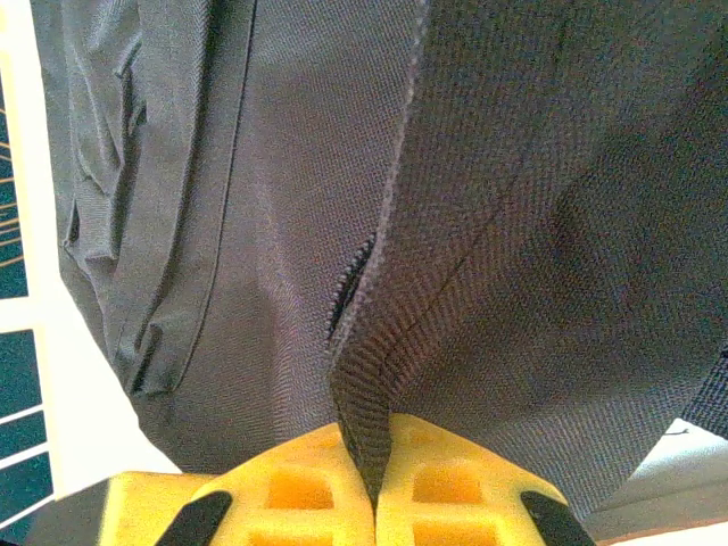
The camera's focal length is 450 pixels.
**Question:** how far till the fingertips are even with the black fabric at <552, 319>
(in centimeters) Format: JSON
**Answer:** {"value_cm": 3.9}

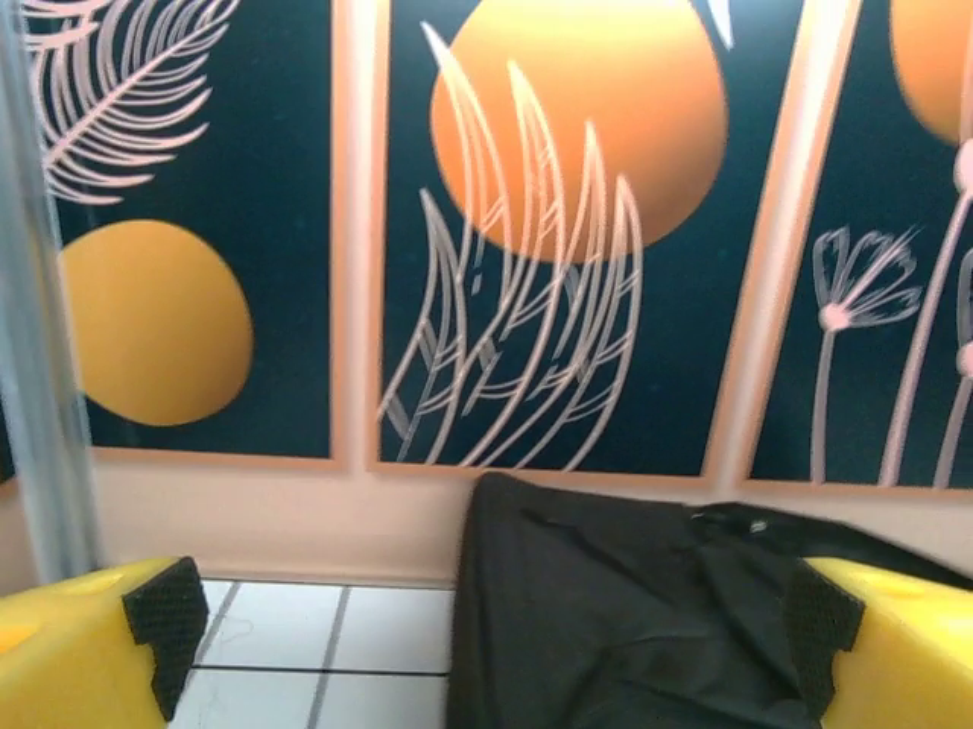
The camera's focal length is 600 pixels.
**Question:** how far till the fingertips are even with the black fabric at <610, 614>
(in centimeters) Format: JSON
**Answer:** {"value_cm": 20.1}

